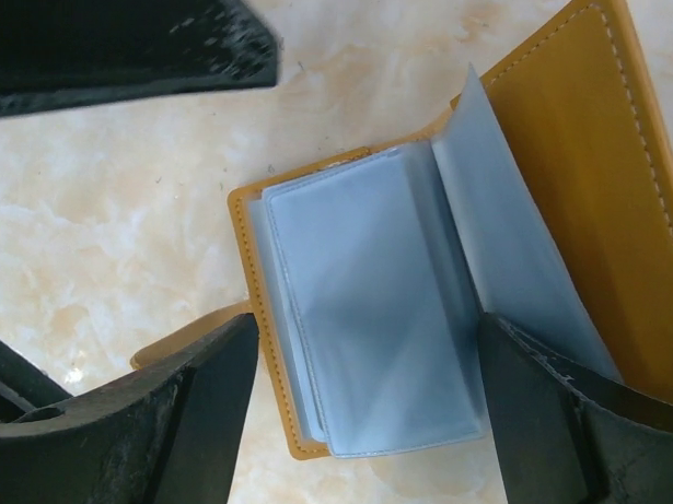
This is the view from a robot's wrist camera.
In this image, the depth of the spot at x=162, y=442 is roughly 3 inches.
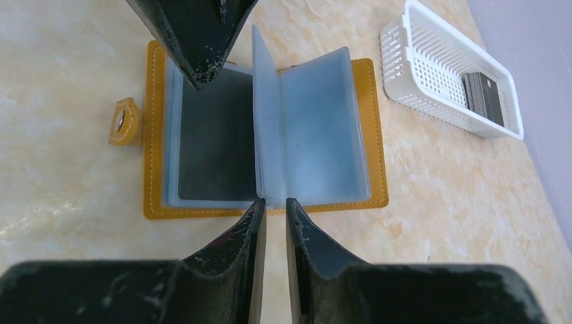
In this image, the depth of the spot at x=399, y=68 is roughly 11 inches.
